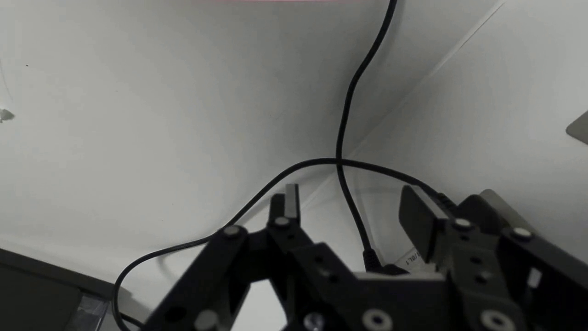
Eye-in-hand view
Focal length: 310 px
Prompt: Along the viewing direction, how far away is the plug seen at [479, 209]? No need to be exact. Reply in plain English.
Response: 21 centimetres or so.

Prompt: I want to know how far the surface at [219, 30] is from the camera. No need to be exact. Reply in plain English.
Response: 31 centimetres, roughly.

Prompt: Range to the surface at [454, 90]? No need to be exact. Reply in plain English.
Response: Its depth is about 32 centimetres.

